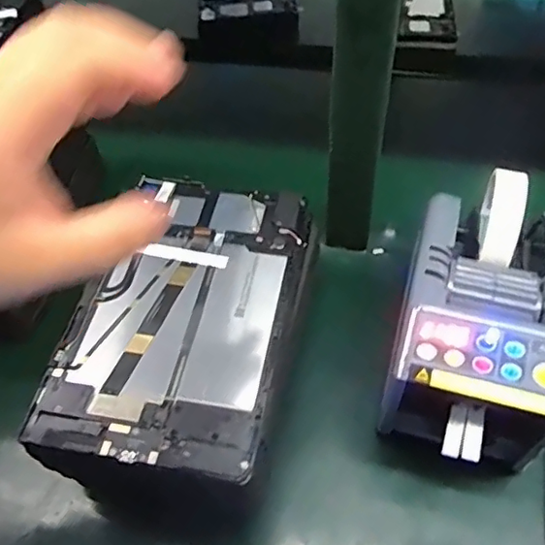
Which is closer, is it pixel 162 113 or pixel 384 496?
pixel 384 496

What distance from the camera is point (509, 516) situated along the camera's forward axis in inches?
16.40

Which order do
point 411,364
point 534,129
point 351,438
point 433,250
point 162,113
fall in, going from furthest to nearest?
1. point 534,129
2. point 162,113
3. point 351,438
4. point 433,250
5. point 411,364

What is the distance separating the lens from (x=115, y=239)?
212mm

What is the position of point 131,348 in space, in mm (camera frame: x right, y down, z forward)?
(-98, 53, 394)

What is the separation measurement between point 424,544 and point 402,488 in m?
0.040

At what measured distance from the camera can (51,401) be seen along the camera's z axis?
1.223 ft

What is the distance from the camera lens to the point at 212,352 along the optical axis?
391 millimetres

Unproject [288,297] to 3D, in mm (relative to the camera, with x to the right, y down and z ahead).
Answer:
(12, 18, 422)

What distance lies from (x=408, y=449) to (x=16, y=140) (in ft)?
1.206

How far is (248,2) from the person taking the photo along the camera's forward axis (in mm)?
869

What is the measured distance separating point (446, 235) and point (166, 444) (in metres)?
0.237

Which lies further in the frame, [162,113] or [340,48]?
[162,113]

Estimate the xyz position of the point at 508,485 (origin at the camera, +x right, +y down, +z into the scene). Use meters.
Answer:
(0.179, 0.161, 0.432)

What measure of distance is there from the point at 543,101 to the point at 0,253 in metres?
0.755

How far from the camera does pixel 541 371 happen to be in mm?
340

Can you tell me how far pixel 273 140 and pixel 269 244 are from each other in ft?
0.946

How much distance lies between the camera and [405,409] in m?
0.425

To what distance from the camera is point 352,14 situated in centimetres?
38.0

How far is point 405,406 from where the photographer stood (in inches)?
16.74

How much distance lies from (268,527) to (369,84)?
0.335 meters

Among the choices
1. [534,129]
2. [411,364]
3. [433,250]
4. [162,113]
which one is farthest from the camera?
[534,129]
